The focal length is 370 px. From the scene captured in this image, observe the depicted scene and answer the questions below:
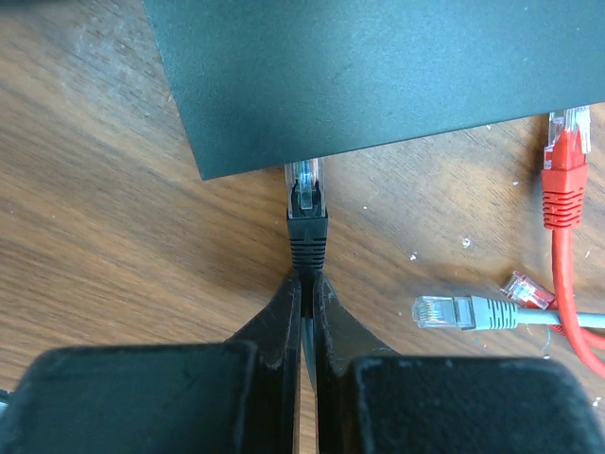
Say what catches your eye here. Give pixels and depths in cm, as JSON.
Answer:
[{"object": "black plug", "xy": [306, 203], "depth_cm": 11.6}]

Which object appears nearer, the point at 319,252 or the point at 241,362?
the point at 241,362

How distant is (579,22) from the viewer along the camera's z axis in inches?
3.48

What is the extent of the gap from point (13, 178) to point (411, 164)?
0.433ft

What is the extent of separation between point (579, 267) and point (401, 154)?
10.4 cm

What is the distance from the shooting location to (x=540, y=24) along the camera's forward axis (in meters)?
0.088

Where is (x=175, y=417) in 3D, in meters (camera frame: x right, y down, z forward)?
(-0.011, 0.015, 0.030)

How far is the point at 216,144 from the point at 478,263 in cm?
11.9

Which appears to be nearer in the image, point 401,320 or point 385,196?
point 385,196

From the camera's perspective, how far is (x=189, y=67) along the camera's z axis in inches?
3.27

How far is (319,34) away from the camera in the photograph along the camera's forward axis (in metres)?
0.082

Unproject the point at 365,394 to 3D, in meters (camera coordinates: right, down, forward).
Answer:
(0.005, 0.014, 0.032)

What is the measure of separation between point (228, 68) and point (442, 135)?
0.076 metres

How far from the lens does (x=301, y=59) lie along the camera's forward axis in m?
0.084

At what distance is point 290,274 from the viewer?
13.6 centimetres

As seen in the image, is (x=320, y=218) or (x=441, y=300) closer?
(x=320, y=218)

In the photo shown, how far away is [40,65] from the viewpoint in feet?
0.340

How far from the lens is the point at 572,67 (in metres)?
0.093
